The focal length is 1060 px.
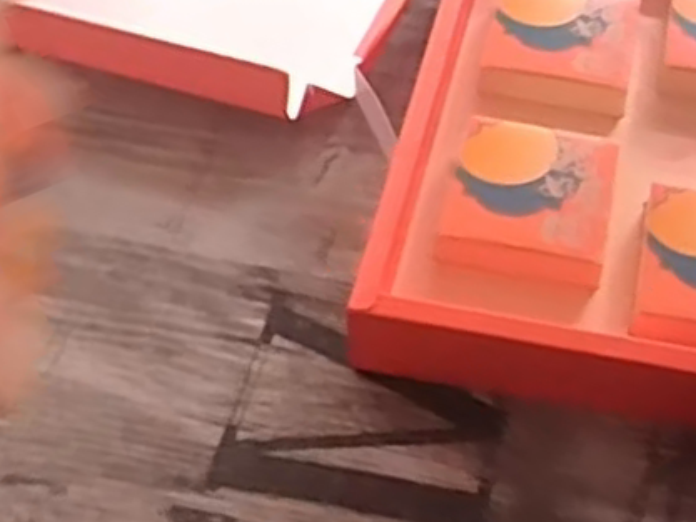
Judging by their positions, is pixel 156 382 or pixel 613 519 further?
pixel 156 382

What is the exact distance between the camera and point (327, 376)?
1.815 feet

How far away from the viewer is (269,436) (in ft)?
1.76

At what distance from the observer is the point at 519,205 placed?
0.54 m

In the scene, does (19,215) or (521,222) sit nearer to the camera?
(521,222)

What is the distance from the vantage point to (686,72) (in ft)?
1.98

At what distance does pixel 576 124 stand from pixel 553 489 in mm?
214

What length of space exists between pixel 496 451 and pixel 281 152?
0.23 metres

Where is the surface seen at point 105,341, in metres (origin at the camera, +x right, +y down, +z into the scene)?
(-0.122, 0.041, 0.571)

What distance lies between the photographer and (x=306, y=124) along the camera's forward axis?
653 mm

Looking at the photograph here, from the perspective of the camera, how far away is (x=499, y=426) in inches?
20.85

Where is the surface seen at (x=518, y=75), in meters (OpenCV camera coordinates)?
(0.099, -0.108, 0.604)

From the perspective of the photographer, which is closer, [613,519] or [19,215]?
[613,519]

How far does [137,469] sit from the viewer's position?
1.752ft

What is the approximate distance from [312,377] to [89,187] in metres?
0.18

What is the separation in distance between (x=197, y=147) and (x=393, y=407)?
8.36 inches

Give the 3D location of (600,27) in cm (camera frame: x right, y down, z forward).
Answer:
(15.1, -14.1, 61.7)

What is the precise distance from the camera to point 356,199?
0.61 meters

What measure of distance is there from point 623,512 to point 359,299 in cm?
16.3

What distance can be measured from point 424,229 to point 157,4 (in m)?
0.33

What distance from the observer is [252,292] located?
1.904ft
